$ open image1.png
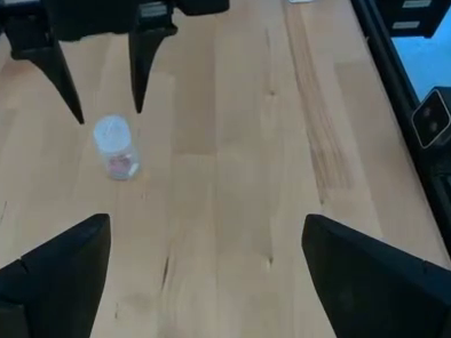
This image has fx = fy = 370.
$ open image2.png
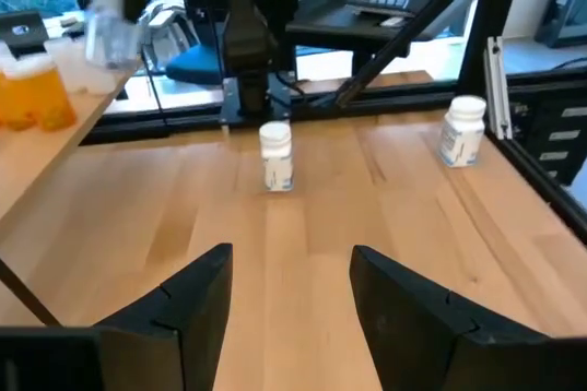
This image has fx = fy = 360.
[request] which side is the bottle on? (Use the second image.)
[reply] right
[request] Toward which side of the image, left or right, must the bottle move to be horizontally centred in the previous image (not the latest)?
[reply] right
